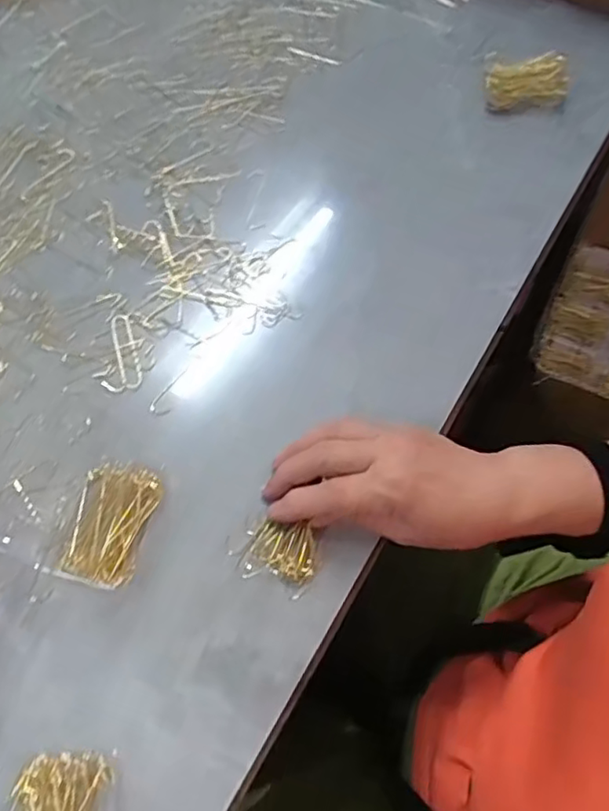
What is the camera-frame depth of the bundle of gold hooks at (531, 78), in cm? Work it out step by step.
Edge pixels: (484, 86), (569, 77)
Real size across the line of sight ≈ 7.6 cm
Apparent size = √((569 − 484)² + (86 − 77)²) = 85 px
Focal length ≈ 610 px
Depth = focal length × real size ÷ apparent size = 610 × 7.6 ÷ 85 = 54.5 cm
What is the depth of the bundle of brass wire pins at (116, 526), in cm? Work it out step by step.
Edge pixels: (132, 466), (90, 584)
Real size across the line of sight ≈ 7.6 cm
Apparent size = √((132 − 90)² + (584 − 466)²) = 125 px
Depth = focal length × real size ÷ apparent size = 610 × 7.6 ÷ 125 = 37.1 cm
